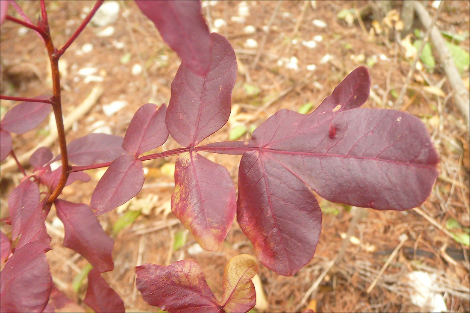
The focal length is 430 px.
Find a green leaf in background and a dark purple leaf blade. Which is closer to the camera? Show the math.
Green leaf in background: pixel (426, 54), depth ≈ 43.0 cm
Dark purple leaf blade: pixel (363, 159), depth ≈ 10.1 cm
Compare the depths: 10.1 < 43.0
Closer: dark purple leaf blade
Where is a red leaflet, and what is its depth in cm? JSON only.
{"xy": [277, 213], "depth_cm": 10.7}
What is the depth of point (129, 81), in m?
0.43
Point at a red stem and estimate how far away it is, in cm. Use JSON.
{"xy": [180, 151], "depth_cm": 11.9}
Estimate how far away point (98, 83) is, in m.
0.43
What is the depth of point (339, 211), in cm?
30.8
